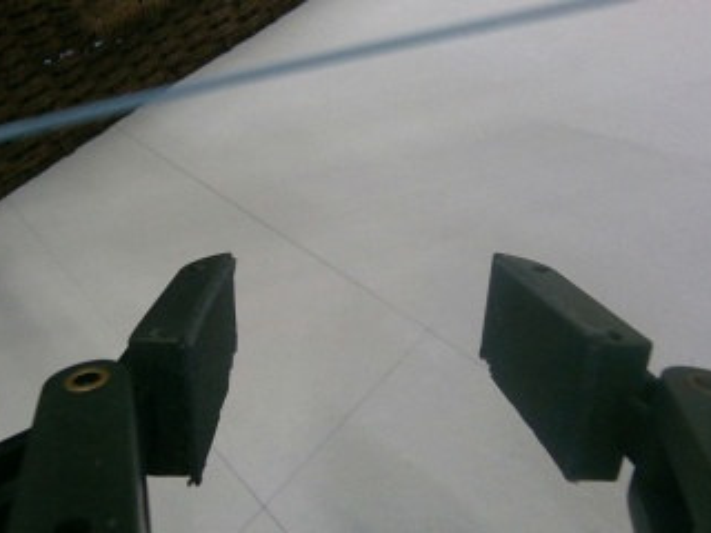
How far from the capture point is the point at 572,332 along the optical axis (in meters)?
0.076

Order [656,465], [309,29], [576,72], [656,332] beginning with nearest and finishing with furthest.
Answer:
[656,465] → [656,332] → [576,72] → [309,29]

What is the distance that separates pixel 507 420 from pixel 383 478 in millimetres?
48

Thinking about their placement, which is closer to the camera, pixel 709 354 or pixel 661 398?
pixel 661 398

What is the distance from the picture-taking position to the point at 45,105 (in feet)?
1.007

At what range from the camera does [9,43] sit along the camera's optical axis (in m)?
0.277

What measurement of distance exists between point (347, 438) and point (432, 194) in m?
0.130

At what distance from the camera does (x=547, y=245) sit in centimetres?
21.9

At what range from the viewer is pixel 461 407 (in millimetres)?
179

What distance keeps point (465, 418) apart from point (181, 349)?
135 millimetres

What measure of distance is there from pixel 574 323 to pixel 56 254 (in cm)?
28.3

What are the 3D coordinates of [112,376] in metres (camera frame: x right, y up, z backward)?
(-0.034, -0.015, -0.064)

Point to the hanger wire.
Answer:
(292,65)

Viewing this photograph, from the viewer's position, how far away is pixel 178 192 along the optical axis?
28.4cm

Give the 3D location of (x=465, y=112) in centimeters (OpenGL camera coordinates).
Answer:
(6.4, 9.0, -28.8)

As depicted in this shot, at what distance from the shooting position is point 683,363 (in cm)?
17.8

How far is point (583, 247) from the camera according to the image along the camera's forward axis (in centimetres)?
21.5

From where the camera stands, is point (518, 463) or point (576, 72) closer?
point (518, 463)
